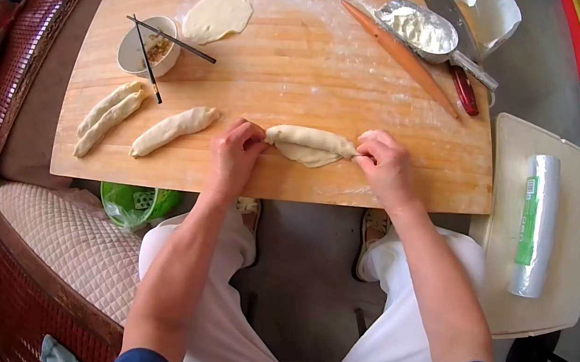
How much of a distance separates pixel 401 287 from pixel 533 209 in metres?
0.326

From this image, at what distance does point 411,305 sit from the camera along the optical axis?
40.6 cm

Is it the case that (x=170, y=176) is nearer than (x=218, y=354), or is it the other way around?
(x=218, y=354)

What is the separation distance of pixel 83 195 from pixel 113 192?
227 millimetres

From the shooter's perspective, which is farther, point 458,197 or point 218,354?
point 458,197

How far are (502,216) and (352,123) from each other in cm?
38.2

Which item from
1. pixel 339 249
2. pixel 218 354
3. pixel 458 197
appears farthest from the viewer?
pixel 339 249

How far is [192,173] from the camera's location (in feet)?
1.588

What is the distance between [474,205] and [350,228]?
487 millimetres

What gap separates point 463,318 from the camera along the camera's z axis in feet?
0.935

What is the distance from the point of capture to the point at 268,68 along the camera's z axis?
1.607ft

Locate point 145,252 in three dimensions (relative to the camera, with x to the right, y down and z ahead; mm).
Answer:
(-231, 115, 408)

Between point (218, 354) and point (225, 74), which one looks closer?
point (218, 354)

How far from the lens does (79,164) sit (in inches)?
19.35

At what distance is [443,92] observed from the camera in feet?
1.543

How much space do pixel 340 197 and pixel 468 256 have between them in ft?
0.748

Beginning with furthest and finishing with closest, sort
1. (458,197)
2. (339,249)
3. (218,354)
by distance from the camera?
(339,249) > (458,197) > (218,354)

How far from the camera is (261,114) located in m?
0.478

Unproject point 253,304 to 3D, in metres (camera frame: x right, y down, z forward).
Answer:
(-0.118, 0.391, 0.848)

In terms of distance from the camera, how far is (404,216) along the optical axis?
37.6 centimetres

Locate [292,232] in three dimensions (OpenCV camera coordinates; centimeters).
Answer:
(0.8, 17.1, 94.2)

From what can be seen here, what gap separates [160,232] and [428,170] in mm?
462

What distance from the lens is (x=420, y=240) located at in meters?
0.362
